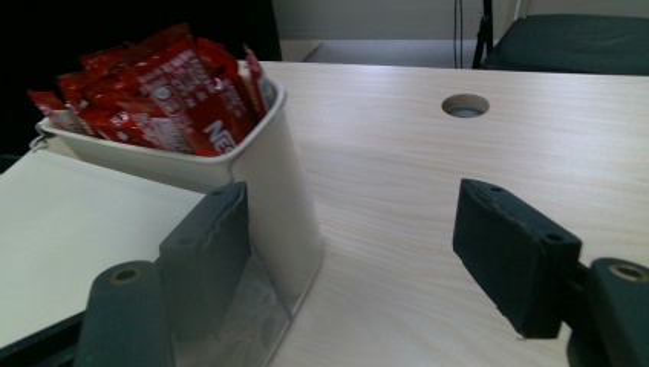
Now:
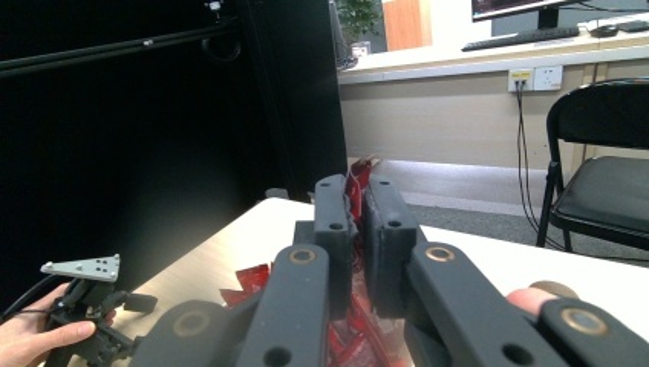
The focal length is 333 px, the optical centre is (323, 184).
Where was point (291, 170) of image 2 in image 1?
hidden
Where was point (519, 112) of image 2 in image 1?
out of view
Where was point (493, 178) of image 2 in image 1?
[430, 56]
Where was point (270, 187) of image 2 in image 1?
hidden
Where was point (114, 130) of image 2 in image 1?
out of view
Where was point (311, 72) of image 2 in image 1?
out of view
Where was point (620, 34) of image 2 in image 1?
out of view
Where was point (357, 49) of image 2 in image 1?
out of view
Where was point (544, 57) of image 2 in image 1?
out of view
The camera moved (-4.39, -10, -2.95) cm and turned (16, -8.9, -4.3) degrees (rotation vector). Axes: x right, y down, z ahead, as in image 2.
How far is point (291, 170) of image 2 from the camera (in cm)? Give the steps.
In image 1: hidden, so can't triangulate
Depth: about 143.7 cm
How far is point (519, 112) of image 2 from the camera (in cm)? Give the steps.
In image 1: out of view, so can't triangulate
Depth: about 136.7 cm
